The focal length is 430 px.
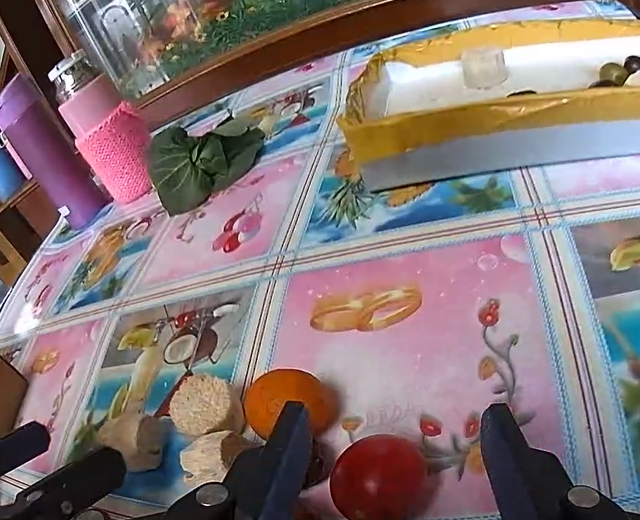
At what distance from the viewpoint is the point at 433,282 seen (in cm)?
19.3

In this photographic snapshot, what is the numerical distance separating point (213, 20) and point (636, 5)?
1.248 meters

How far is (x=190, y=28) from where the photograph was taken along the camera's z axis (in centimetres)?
118.5

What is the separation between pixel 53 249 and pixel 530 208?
1.864 feet

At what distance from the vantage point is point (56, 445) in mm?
229

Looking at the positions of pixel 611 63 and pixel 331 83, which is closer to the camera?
pixel 611 63

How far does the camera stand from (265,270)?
253 mm

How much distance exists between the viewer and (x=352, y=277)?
218 millimetres

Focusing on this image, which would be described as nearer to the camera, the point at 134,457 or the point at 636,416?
the point at 636,416

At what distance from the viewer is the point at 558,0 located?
87.9 centimetres

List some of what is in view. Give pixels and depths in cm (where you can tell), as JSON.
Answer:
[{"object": "orange", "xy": [286, 394]}, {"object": "red tomato", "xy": [377, 476], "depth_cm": 11.6}, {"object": "gold-rimmed box", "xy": [567, 114], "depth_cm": 19.0}, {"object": "fruit-print tablecloth", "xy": [413, 265], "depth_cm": 20.5}]

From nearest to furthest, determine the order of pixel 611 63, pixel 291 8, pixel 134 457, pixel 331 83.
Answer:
pixel 134 457 < pixel 611 63 < pixel 331 83 < pixel 291 8

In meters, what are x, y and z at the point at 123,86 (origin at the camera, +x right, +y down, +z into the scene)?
(-0.732, -0.632, 1.365)

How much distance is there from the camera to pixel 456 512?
0.117 m

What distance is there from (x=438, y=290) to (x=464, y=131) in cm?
9.0

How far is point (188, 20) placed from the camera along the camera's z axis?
116.4 cm

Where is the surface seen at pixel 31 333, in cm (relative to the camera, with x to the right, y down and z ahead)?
(-29.7, 6.4, 36.4)

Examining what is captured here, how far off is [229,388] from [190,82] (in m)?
1.294
